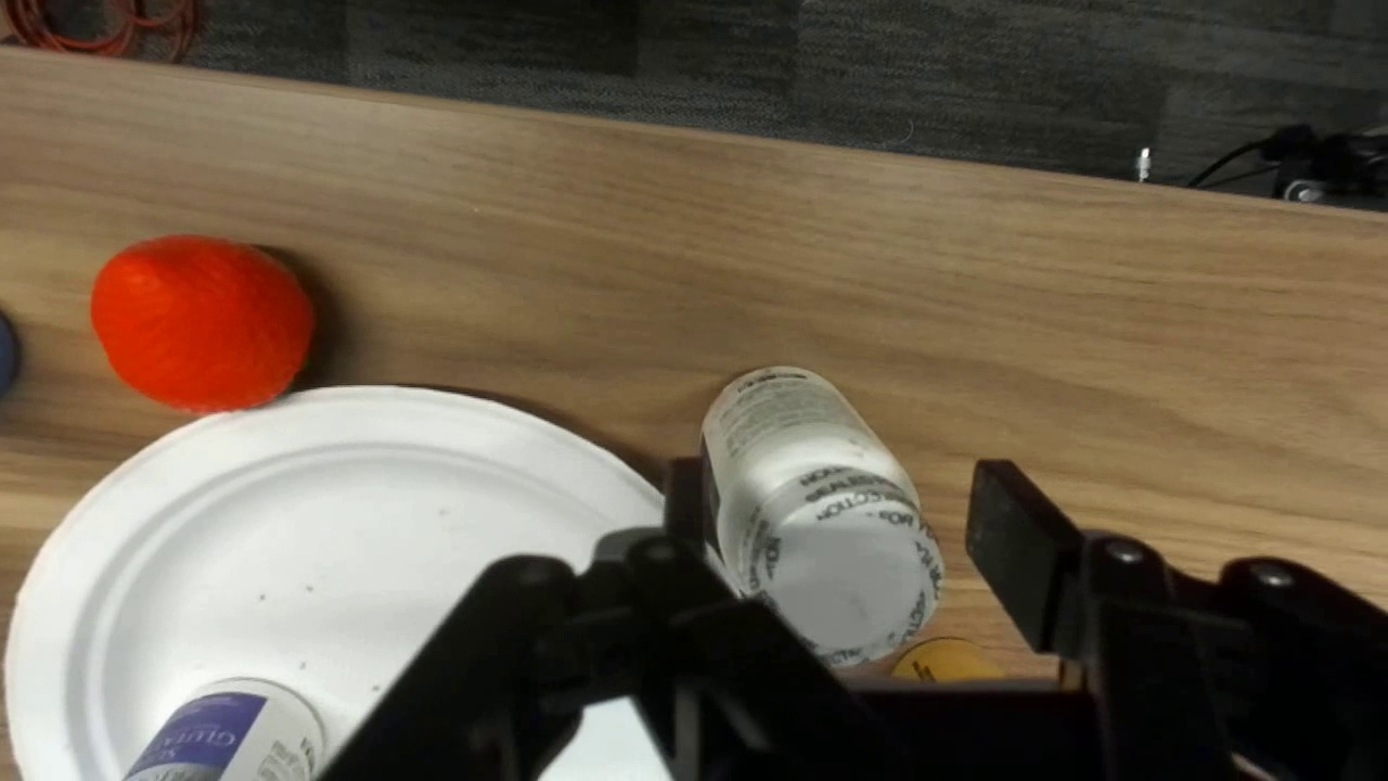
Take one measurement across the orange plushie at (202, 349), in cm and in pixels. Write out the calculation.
Actual size ~ 4.2 cm
Edge pixels: (202, 237), (202, 413)
Apparent size = 413 - 237 = 176 px
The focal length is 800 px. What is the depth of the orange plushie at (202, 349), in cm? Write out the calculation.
Depth = focal length * actual size / apparent size = 800 * 4.2 / 176 = 19.1 cm
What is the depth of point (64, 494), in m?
0.228
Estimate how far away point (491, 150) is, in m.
0.210
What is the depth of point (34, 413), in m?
0.221
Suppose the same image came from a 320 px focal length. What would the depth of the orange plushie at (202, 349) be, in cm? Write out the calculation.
Depth = focal length * actual size / apparent size = 320 * 4.2 / 176 = 7.6 cm
